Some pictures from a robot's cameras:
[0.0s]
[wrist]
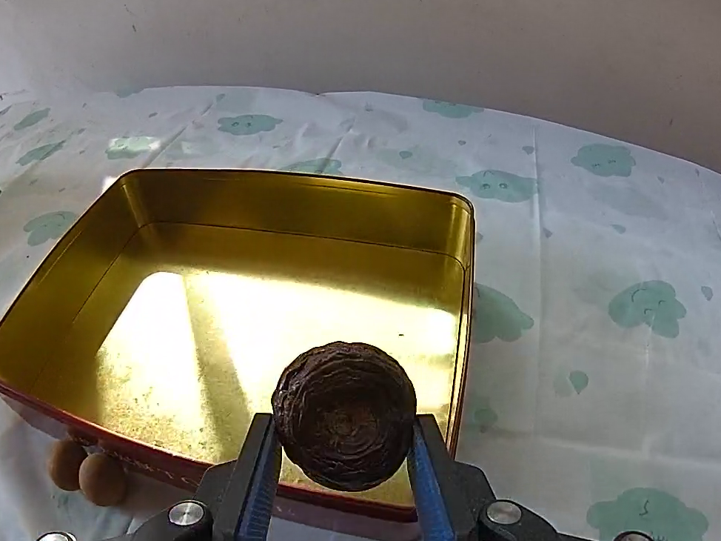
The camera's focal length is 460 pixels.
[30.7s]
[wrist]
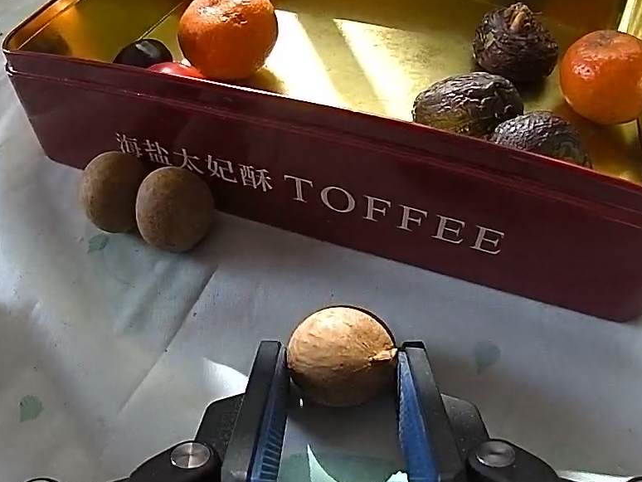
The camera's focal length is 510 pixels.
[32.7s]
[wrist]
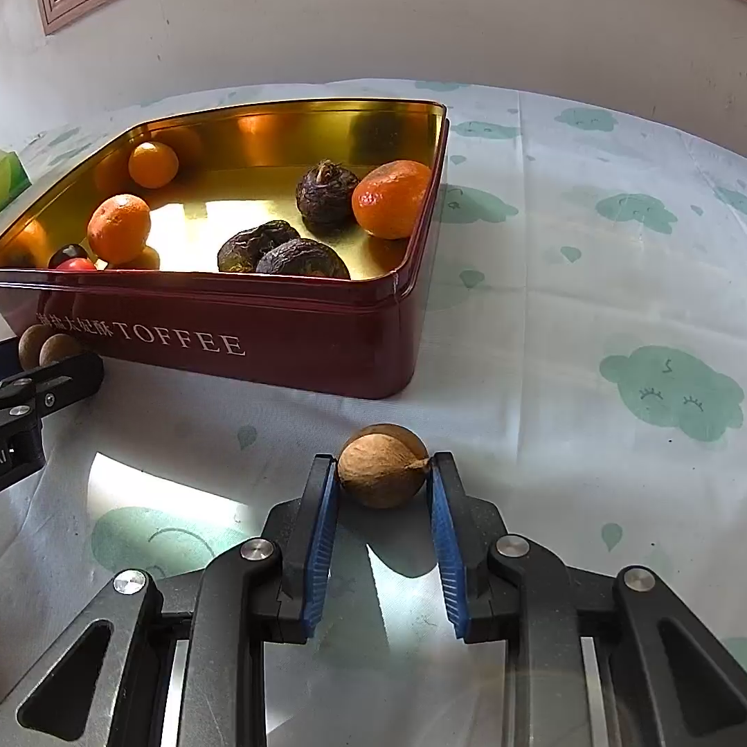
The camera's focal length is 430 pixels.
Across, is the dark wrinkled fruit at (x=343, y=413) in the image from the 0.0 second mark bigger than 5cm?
no

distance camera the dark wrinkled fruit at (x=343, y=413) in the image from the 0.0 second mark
Depth: 11cm.

